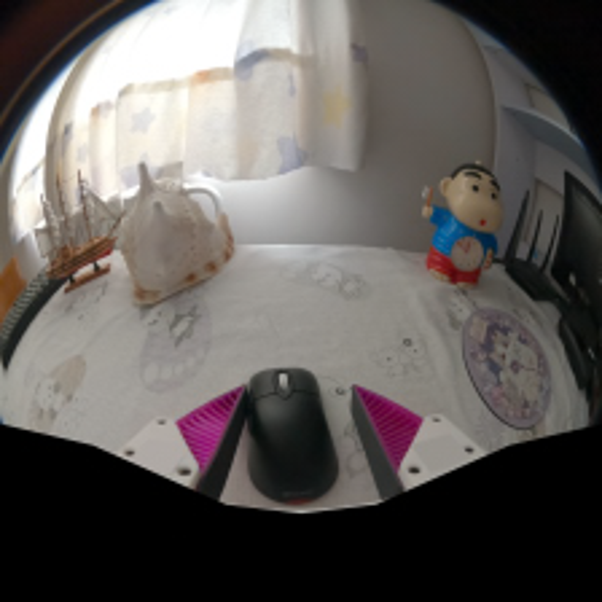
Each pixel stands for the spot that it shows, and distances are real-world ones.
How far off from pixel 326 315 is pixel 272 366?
99mm

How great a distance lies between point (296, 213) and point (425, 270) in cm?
39.6

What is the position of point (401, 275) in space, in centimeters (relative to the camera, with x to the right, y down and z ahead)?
(16.9, -4.1, 36.9)

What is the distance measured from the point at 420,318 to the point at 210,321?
0.273m

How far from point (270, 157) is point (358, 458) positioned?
20.02 inches

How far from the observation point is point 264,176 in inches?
17.34

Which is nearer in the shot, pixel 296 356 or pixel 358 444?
pixel 358 444

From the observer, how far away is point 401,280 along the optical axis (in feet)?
1.170

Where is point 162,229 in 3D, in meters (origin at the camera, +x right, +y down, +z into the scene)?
(-0.174, -0.088, 0.248)

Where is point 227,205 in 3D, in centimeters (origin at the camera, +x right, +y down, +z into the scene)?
(-21.2, -27.0, 61.1)

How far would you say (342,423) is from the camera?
185mm

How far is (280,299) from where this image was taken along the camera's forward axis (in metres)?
0.312

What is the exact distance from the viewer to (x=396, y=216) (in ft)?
2.056

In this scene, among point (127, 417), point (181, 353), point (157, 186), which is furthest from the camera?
point (157, 186)

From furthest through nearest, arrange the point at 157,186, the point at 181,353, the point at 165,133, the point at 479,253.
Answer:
the point at 165,133 → the point at 479,253 → the point at 157,186 → the point at 181,353

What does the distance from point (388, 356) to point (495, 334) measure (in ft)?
0.653

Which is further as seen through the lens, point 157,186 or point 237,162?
point 237,162

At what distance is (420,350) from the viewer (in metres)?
0.249

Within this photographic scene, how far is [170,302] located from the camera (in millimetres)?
293

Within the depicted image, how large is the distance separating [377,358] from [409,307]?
0.110 meters

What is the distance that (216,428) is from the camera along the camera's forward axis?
3.87 inches

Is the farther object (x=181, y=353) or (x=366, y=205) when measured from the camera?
(x=366, y=205)

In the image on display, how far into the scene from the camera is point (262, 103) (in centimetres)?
33.6
